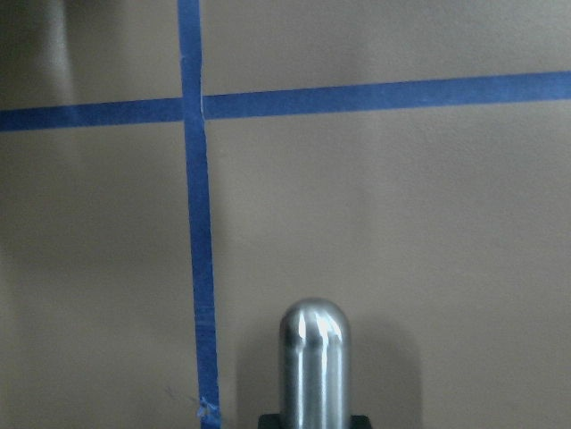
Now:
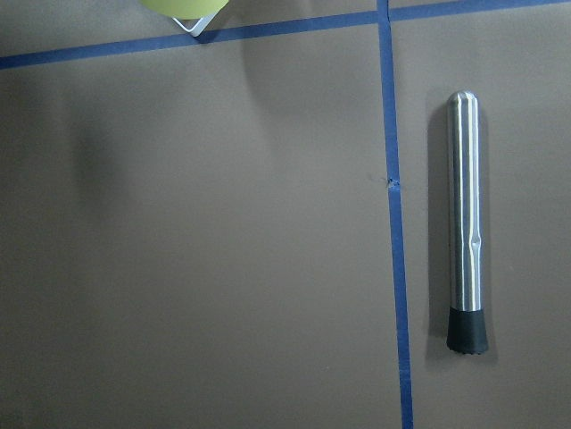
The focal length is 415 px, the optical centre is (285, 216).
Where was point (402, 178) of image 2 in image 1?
[225, 403]
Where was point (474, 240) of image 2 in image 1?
out of view
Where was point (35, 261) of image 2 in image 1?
out of view
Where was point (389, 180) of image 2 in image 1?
[202, 405]
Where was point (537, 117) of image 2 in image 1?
[487, 330]
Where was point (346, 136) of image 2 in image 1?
[132, 315]
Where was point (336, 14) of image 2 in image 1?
[115, 101]
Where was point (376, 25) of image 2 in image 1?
[181, 124]
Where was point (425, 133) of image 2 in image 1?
[265, 330]
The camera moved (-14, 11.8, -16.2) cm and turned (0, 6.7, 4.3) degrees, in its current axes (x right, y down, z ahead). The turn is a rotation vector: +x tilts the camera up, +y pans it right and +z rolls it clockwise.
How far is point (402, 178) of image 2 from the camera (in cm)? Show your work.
Same point in image 1: (225, 403)
Lens distortion: small
Corrected for the turn = (225, 403) rotated by (0, -6.7, -4.3) degrees = (189, 413)
Parallax in y = 413 − 178 = 235 px
Pixels from centre = 413 − 216 = 197 px
Depth = (focal length × move down − pixels from centre × move ahead) / parallax = (415 × 11.8 − 197 × (-16.2)) / 235 = (4897 − (-3191.4)) / 235 = 8088.4 / 235 = 34.4 cm
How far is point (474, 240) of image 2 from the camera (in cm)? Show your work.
Same point in image 1: out of view, so can't triangulate
Estimated depth ≈ 33.8 cm
